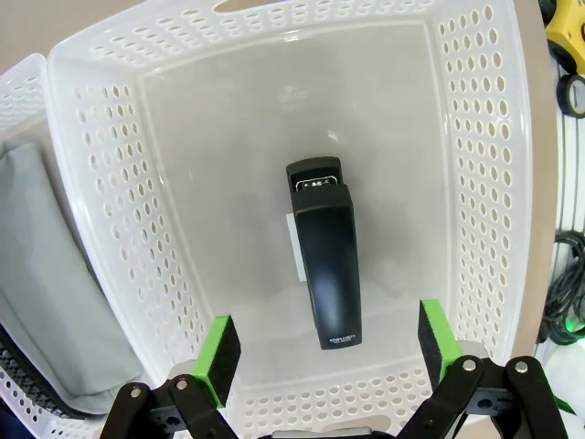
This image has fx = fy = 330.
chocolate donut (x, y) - No chocolate donut in this image
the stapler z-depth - 166 millimetres
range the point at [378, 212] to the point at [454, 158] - 62 millimetres
